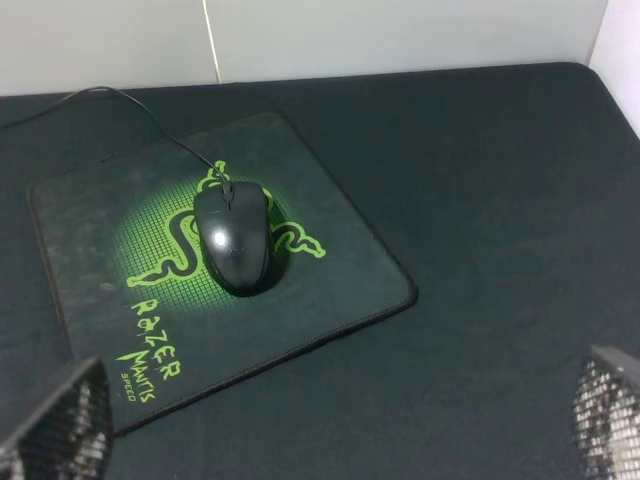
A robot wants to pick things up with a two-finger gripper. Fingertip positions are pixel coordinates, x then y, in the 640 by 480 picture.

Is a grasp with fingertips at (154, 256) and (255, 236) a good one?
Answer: No

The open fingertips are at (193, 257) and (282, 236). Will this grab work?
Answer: Yes

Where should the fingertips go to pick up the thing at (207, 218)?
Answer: [[187, 248], [286, 227]]

